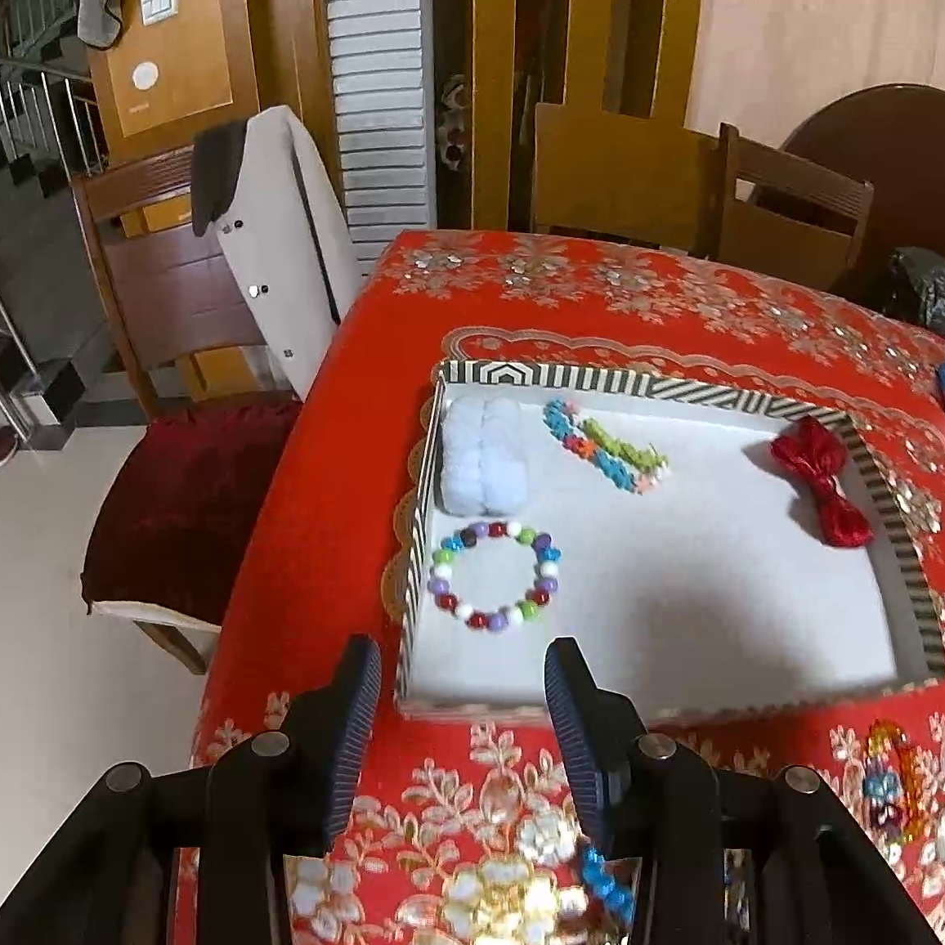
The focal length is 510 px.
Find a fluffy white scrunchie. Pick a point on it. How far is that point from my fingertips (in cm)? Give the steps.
Where the fingertips would meet: at (459, 663), depth ≈ 13.1 cm
Fluffy white scrunchie: at (486, 479), depth ≈ 26.9 cm
Ahead = object depth - fingertip depth = 26.9 - 13.1 = 13.8 cm
Right of the fingertips ≈ 1.5 cm
Down from the fingertips ≈ -6.3 cm
Total distance = sqrt(ahead^2 + right^2 + down^2) = sqrt(13.8^2 + 1.5^2 + (-6.3)^2) = 15.2 cm
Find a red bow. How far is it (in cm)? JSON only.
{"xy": [808, 453], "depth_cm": 30.3}
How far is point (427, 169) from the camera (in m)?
0.858
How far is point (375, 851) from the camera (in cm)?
19.2
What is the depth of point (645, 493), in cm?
30.4
